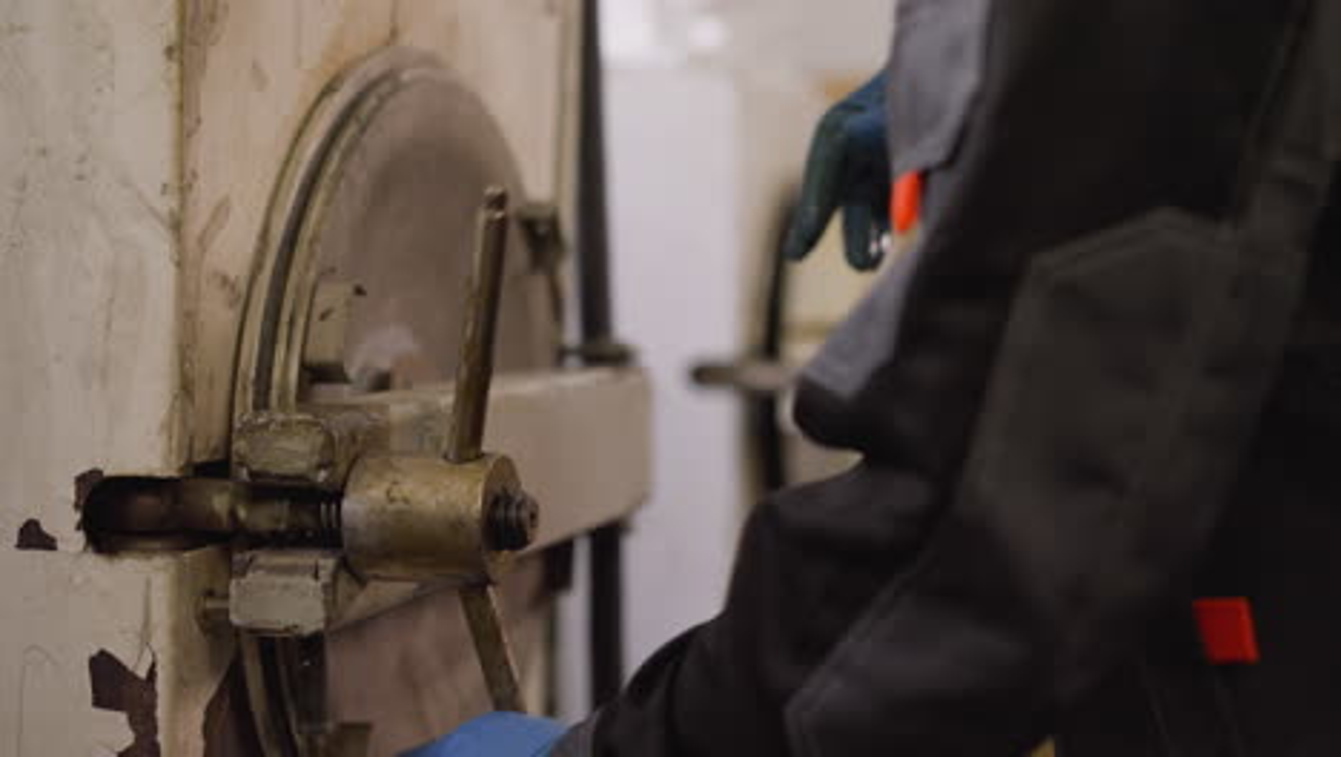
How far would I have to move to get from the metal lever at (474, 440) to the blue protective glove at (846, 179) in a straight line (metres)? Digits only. 0.36
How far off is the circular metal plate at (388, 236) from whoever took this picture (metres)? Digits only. 1.37
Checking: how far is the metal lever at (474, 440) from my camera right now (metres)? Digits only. 1.21
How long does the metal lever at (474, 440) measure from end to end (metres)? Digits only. 0.31
